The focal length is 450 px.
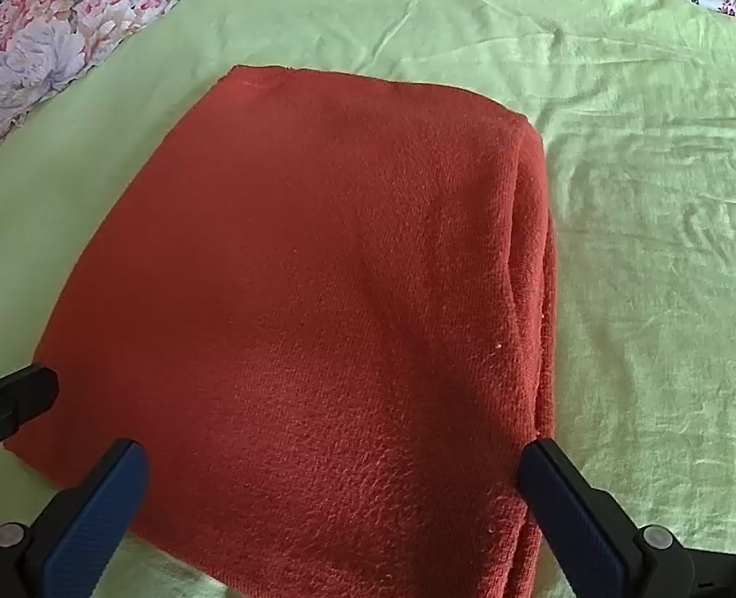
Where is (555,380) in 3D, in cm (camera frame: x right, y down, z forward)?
(7.7, 3.3, 16.9)

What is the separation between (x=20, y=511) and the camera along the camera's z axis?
6.29 inches

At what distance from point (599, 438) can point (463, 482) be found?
6.6 cm

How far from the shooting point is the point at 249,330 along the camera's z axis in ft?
0.561

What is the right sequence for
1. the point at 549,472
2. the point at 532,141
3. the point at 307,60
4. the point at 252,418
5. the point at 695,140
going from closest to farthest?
1. the point at 549,472
2. the point at 252,418
3. the point at 532,141
4. the point at 695,140
5. the point at 307,60

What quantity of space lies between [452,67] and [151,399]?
0.331 meters

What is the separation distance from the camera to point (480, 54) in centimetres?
33.3

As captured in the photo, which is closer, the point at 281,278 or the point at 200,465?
the point at 200,465

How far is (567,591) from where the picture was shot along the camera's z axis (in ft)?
0.377

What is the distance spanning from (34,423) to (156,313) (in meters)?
0.091

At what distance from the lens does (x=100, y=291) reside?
19.4cm

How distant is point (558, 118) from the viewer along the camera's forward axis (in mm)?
292

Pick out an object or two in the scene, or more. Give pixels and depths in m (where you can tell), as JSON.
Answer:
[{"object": "green sheet", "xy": [734, 272]}, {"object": "garment", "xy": [337, 344], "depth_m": 0.162}]

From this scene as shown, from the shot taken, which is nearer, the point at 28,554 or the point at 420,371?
the point at 28,554

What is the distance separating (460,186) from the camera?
0.638 feet

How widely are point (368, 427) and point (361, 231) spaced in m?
0.087

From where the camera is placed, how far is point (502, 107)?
0.763ft

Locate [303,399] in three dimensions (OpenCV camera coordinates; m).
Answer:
(-0.023, 0.035, 0.153)
